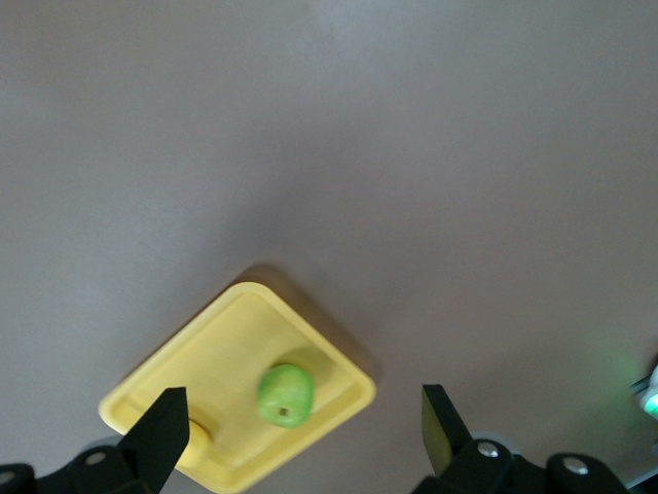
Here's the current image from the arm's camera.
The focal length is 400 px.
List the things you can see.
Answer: A yellow tray, a green apple, a partly hidden rounded yellow object, black gripper fingers, and part of a whitish object with a green light.
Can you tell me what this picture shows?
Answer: It shows a green apple in a yellow tray on a plain grey surface, with black gripper fingers at the bottom edge.
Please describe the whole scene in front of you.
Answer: A yellow rectangular tray with rounded corners sits on a mostly empty grey surface, holding a green apple and a rounded yellow object partly hidden by my left gripper finger. My black gripper fingers reach in from the bottom of the view. At the right edge, part of a whitish object with a glowing green light is visible.
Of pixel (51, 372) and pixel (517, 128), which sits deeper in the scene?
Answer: Pixel (51, 372).
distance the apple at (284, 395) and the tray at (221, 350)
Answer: Roughly 11.6 cm.
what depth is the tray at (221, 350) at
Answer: Roughly 56.7 cm.
